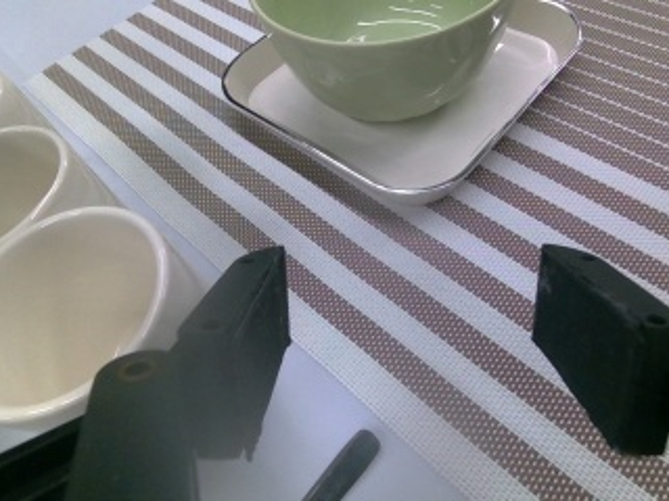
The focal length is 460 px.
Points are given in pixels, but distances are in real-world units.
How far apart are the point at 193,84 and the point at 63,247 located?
16.4 centimetres

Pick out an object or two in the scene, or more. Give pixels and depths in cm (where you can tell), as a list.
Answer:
- green bowl (391, 40)
- white square plate (444, 147): 21.4 cm
- striped placemat (663, 157): 19.1 cm

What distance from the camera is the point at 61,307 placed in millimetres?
156

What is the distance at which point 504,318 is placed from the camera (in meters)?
0.169

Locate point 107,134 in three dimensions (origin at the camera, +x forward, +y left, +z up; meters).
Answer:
(0.272, 0.130, 0.067)

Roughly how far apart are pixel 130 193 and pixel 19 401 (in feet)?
0.456

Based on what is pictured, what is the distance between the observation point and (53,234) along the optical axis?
14.7 centimetres

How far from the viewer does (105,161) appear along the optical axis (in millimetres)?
260

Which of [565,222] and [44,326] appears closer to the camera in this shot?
[44,326]

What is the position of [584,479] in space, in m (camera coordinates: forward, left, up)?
(0.137, -0.079, -0.073)

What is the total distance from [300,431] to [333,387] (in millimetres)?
19

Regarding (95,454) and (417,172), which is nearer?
(95,454)

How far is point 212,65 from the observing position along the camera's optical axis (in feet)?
0.944

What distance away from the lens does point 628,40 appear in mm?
233

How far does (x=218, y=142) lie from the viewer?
25.0 cm

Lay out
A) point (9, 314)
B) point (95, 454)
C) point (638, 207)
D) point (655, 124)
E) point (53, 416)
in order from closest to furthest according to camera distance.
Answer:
point (95, 454)
point (53, 416)
point (9, 314)
point (638, 207)
point (655, 124)

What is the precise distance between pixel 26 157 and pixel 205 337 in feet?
0.515

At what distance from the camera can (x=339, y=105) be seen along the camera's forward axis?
209 mm
